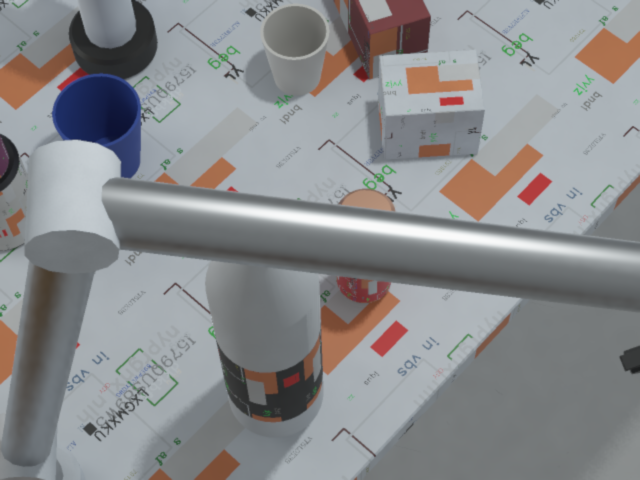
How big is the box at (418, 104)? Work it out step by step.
True size: about 10.4 cm
Edges: (378, 107), (483, 101)
Size in the image = sqrt((483 - 378)^2 + (107 - 101)^2) = 105 px
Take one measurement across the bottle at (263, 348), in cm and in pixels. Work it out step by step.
True size: about 8.5 cm
Edges: (218, 350), (321, 346)
Size in the image = sqrt((321 - 218)^2 + (350 - 346)^2) = 103 px
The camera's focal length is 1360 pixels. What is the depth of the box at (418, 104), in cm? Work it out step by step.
Distance from the camera = focal length * true size / size in the image = 1360 * 10.4 / 105 = 134.7 cm
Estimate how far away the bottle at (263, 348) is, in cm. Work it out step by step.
Distance from the camera = focal length * true size / size in the image = 1360 * 8.5 / 103 = 112.2 cm
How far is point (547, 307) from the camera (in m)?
2.225
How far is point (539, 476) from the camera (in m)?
2.092
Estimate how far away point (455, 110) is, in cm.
129.7
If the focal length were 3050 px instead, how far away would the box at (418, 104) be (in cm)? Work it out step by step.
Distance from the camera = focal length * true size / size in the image = 3050 * 10.4 / 105 = 302.1 cm
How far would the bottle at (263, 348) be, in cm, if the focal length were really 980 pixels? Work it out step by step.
Distance from the camera = focal length * true size / size in the image = 980 * 8.5 / 103 = 80.9 cm
